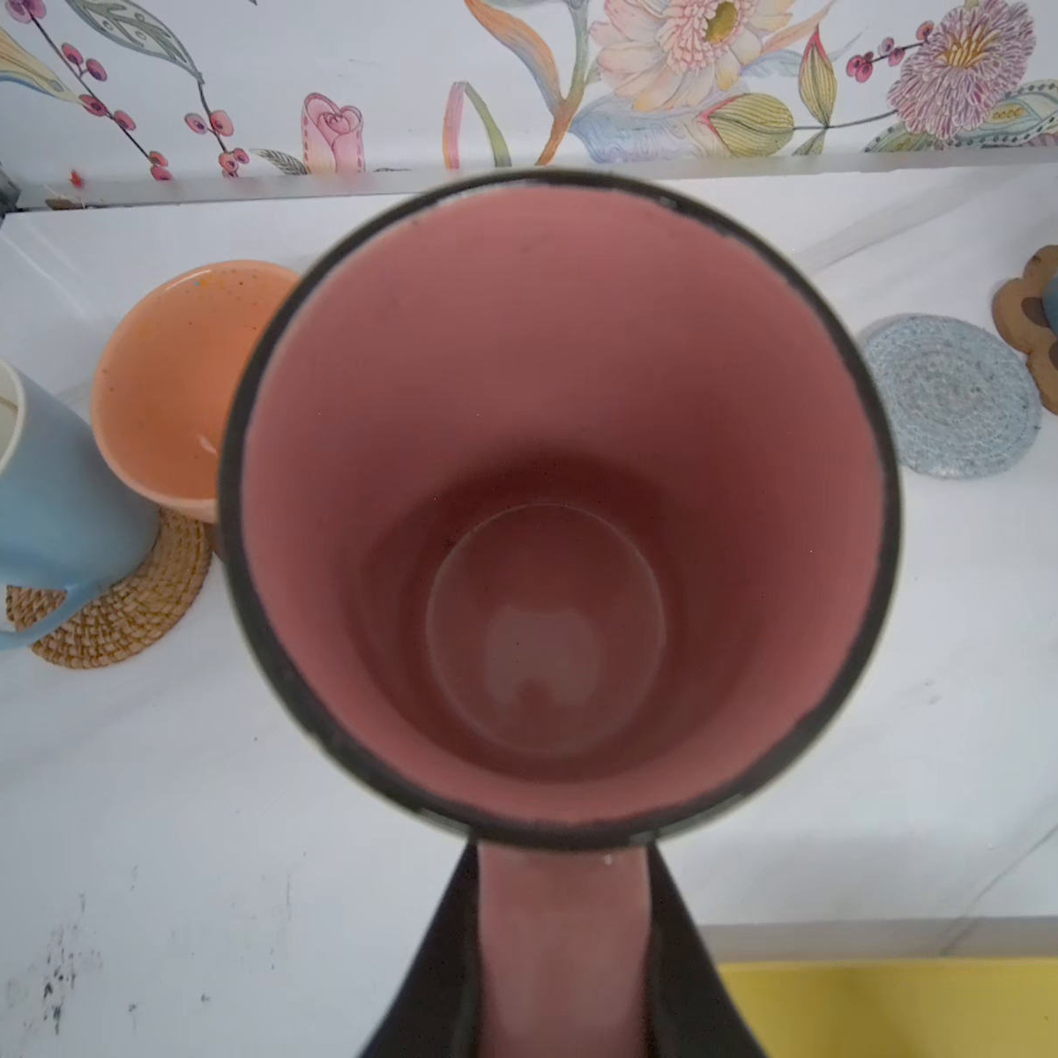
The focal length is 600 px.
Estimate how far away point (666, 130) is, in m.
0.45
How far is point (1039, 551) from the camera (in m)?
0.32
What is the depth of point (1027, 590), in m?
0.31
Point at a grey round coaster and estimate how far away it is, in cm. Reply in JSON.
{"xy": [959, 394], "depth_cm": 34.8}
